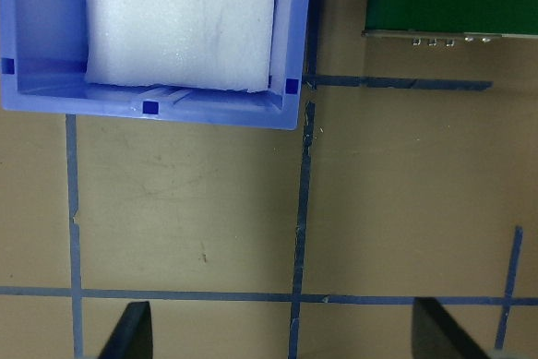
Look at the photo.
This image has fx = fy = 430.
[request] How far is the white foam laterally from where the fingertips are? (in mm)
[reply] left: 72
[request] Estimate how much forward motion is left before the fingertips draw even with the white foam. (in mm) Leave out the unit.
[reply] 238
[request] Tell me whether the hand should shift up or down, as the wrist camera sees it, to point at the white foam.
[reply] up
